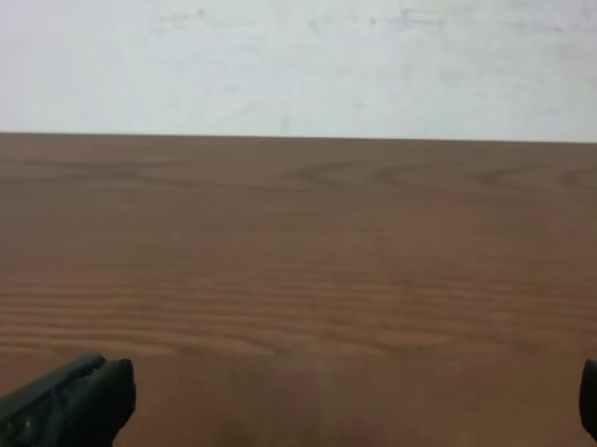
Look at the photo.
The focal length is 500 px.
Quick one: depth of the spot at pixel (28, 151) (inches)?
Depth: 23.5 in.
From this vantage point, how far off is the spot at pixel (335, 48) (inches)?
22.0 in.
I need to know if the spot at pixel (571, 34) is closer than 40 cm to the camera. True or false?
false
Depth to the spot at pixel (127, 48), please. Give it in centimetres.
Roughly 58.0 cm from the viewpoint.
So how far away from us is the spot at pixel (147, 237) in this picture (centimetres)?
Depth: 44.3 cm.
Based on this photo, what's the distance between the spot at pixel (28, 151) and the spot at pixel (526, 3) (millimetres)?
Close to 584 mm.
